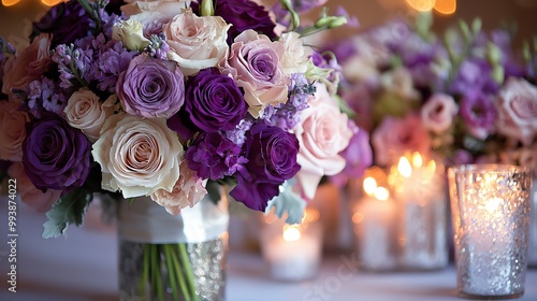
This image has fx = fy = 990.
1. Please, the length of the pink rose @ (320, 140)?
8.6 cm.
